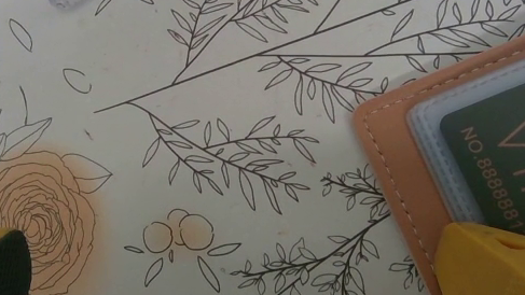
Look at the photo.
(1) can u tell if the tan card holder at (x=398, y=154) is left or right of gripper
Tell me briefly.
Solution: Right.
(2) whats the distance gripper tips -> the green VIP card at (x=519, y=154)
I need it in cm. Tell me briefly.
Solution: Estimated at 6.5 cm.
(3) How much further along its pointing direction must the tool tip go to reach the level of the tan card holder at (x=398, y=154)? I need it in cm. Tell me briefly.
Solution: The tan card holder at (x=398, y=154) is 1.6 cm ahead.
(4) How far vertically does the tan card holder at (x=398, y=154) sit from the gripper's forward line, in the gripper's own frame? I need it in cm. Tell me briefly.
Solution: Estimate: 1.4 cm up.
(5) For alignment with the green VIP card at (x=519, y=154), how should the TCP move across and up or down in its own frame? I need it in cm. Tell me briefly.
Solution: You'd move 6.1 cm right and 2.0 cm up.
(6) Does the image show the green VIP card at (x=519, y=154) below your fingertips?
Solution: No.
